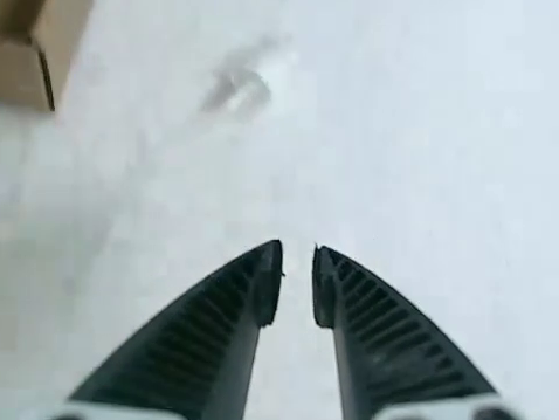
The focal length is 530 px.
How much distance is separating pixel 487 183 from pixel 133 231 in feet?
0.631

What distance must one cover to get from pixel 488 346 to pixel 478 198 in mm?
81

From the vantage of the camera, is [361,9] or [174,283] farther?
[361,9]

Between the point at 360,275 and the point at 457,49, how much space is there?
0.858 feet

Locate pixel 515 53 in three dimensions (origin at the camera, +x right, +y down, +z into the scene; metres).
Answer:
(0.162, -0.108, 0.347)

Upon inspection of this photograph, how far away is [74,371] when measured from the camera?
202mm

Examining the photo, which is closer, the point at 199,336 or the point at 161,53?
the point at 199,336

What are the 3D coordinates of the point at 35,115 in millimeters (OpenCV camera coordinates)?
(-102, -40, 232)

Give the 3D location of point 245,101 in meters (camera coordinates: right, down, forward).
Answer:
(-0.017, -0.055, 0.268)

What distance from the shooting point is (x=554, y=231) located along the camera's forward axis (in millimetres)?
294

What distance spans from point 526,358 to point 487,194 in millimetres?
89

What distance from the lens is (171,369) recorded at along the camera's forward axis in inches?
3.64

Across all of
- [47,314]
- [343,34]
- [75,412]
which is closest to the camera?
[75,412]

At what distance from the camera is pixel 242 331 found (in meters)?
0.111

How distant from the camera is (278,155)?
263mm

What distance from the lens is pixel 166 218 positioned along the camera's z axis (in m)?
0.233

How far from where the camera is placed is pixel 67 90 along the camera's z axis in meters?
0.242

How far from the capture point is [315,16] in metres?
0.308

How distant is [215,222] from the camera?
0.783 feet

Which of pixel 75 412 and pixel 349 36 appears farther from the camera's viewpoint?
pixel 349 36

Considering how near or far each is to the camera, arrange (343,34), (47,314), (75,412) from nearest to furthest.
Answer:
1. (75,412)
2. (47,314)
3. (343,34)

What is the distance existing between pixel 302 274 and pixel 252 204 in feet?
0.132
